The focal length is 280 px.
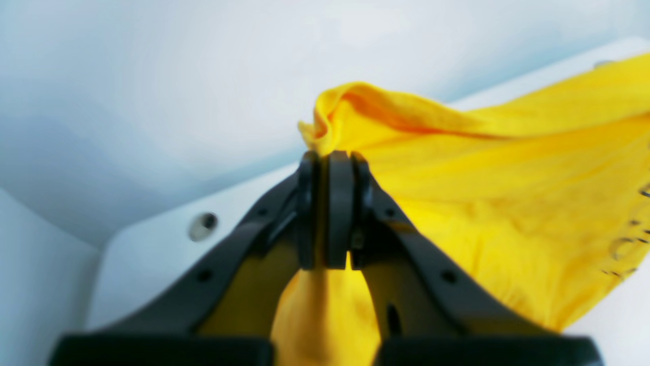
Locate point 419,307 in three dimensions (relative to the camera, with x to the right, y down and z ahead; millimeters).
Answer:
(21, 28, 63)

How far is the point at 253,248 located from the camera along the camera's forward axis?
73 mm

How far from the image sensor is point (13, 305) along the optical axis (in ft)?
1.606

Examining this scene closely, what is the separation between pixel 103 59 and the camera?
42.5cm

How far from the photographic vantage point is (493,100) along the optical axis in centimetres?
55.8

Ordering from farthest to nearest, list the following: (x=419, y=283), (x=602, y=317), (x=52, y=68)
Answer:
1. (x=52, y=68)
2. (x=602, y=317)
3. (x=419, y=283)

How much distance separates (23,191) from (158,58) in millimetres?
403

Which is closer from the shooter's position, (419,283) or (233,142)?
(419,283)

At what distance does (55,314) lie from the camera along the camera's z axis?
537 millimetres

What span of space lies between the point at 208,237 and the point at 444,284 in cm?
54.4

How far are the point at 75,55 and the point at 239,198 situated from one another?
34.3cm

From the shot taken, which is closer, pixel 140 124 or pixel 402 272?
pixel 402 272

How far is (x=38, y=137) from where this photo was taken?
1.562 ft

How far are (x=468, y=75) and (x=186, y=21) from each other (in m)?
0.540

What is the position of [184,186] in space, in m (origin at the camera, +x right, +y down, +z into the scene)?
(-0.325, 0.001, 0.615)

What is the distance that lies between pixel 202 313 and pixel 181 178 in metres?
0.624

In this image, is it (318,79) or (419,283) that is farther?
(318,79)

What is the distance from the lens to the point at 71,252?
0.596 m

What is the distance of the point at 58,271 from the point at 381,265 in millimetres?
768

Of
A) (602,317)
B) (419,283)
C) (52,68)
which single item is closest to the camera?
(419,283)

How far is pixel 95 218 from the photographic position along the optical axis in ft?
2.017

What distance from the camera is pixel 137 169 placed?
56.1cm

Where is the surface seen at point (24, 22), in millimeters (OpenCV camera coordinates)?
(-428, -229, 374)
